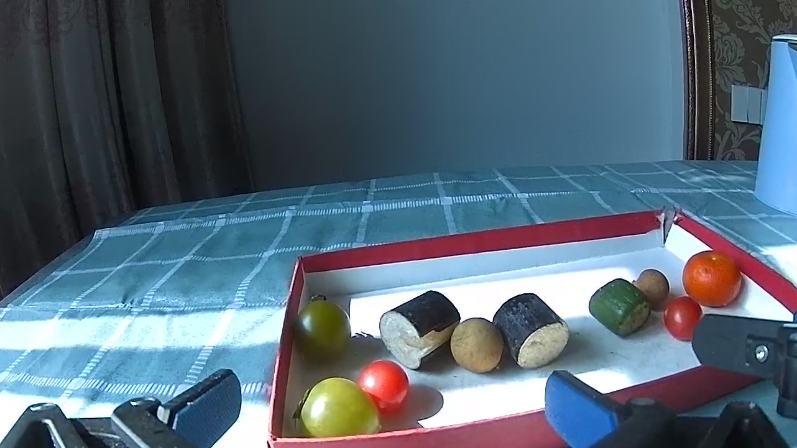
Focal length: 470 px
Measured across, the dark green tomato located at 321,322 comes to 3.1 centimetres.
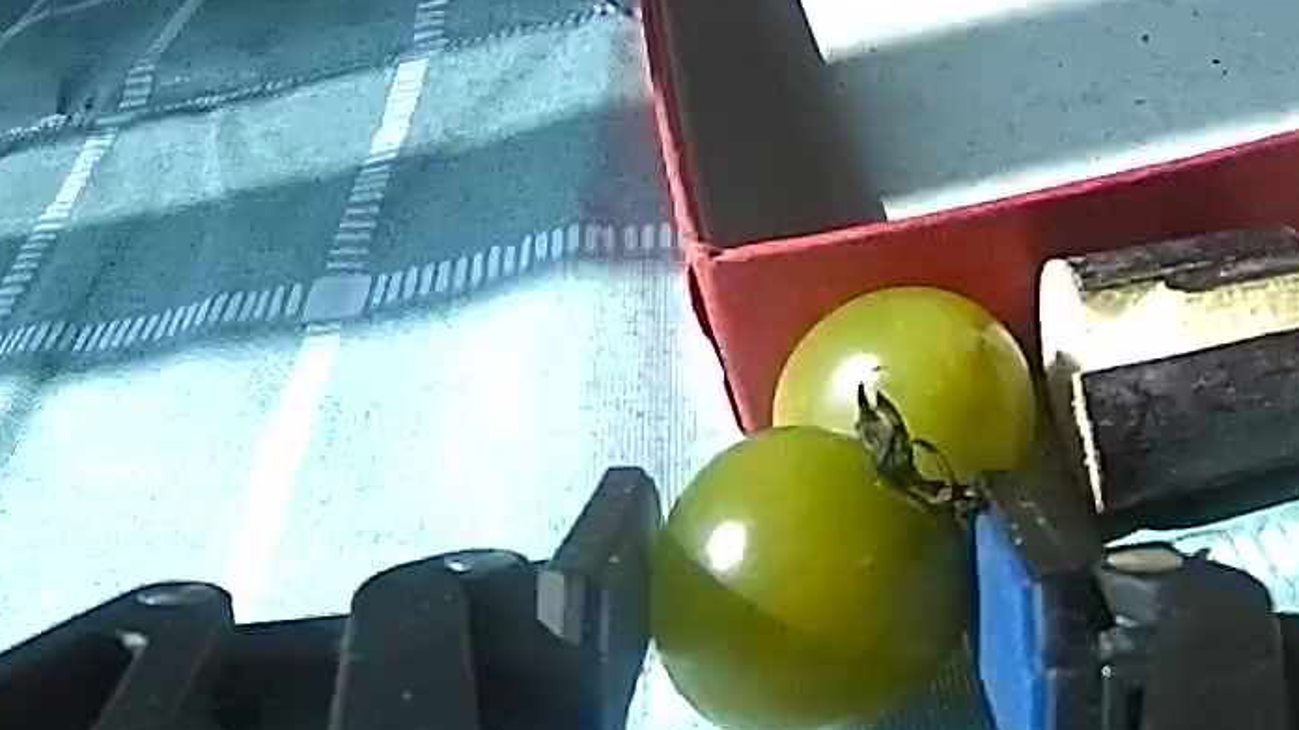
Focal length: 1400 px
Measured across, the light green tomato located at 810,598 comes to 3.1 centimetres.
